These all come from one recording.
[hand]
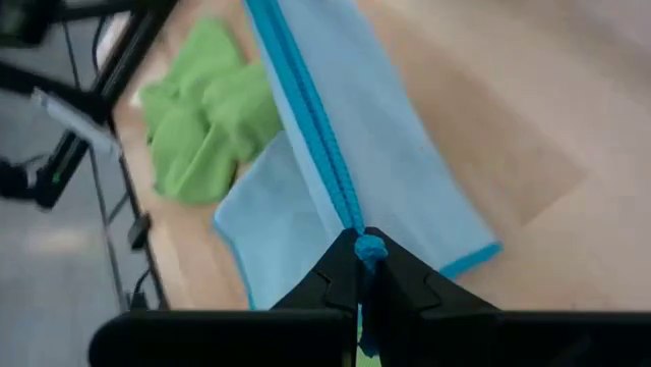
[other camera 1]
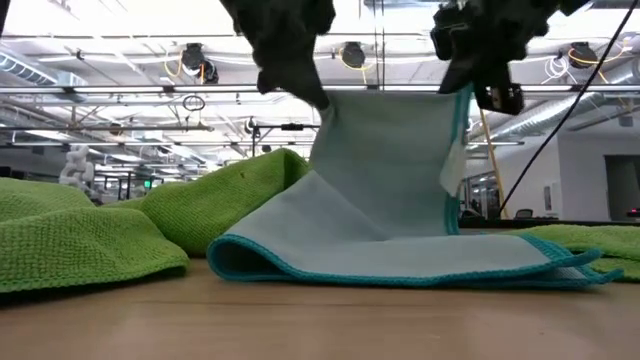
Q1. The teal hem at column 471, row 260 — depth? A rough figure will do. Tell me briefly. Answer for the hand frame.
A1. Estimated at 22 cm.

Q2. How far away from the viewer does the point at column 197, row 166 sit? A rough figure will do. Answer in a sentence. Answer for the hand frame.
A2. The camera is 38 cm from the point at column 197, row 166.

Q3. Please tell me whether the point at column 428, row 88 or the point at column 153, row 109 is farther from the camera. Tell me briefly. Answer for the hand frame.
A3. The point at column 153, row 109, I'd say.

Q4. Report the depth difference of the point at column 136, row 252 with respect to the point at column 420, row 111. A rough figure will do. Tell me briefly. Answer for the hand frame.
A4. 21 cm farther.

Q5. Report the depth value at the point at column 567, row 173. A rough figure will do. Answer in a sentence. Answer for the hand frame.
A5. That's 20 cm.

